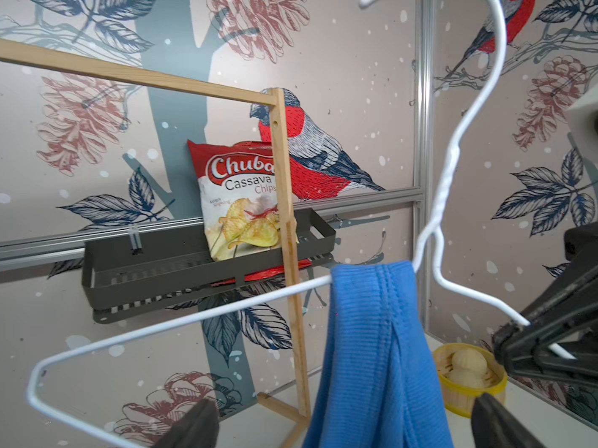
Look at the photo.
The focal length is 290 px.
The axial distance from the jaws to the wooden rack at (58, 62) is 19.7 cm.
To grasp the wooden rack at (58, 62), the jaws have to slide left.
